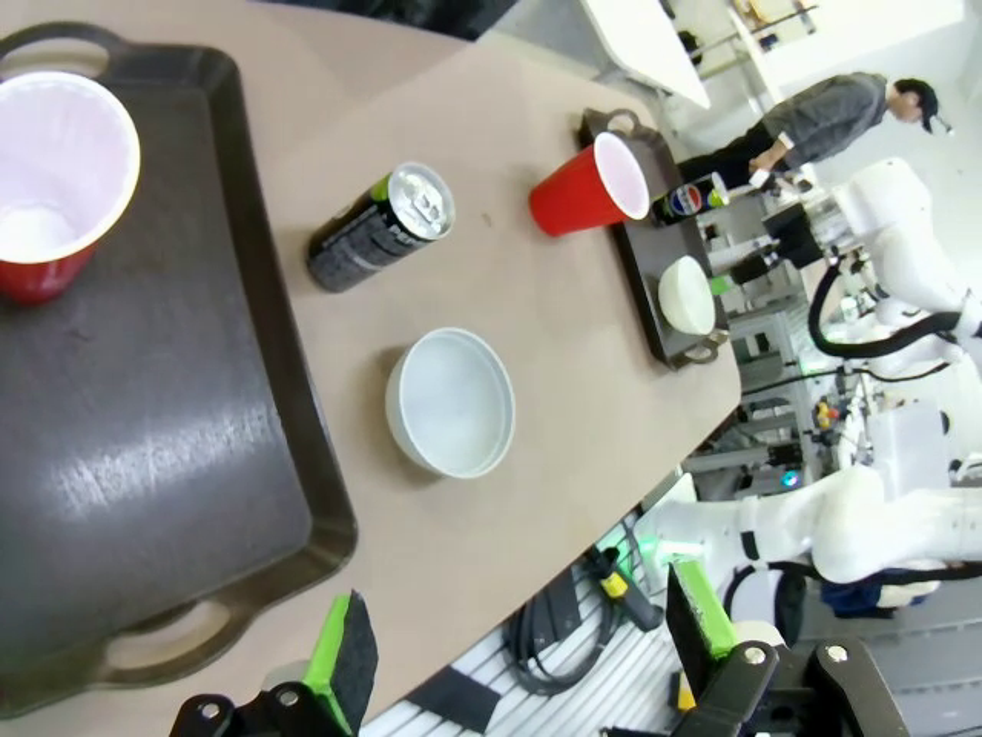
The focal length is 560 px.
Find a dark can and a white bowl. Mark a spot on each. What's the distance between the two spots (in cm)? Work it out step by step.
Dark can: at (407, 211), depth ≈ 32.9 cm
White bowl: at (448, 395), depth ≈ 45.8 cm
Gap across the image ≈ 11.7 cm
Depth gap = 45.8 - 32.9 = 12.9 cm
Total distance = √(gap across the image² + depth gap²) = √(11.7² + 12.9²) = 17.4 cm
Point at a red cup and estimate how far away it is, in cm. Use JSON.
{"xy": [599, 191], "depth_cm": 53.4}
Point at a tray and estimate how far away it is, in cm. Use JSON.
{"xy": [172, 490], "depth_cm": 30.5}
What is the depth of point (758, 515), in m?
0.810
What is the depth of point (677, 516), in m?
0.910
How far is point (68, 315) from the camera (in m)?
0.266
